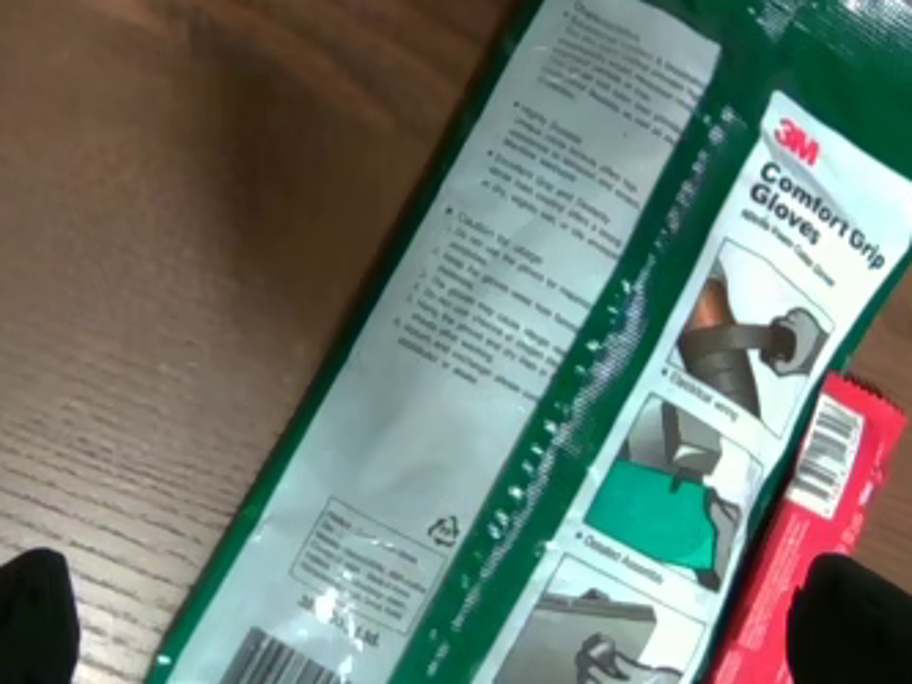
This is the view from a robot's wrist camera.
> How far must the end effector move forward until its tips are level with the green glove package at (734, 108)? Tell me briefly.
172 mm or so.
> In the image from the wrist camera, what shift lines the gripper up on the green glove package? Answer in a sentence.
Move 85 mm to the right and 8 mm up to align with the green glove package.
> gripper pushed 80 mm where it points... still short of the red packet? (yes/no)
Yes
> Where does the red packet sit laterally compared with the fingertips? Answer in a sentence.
I'd say 126 mm to the right.
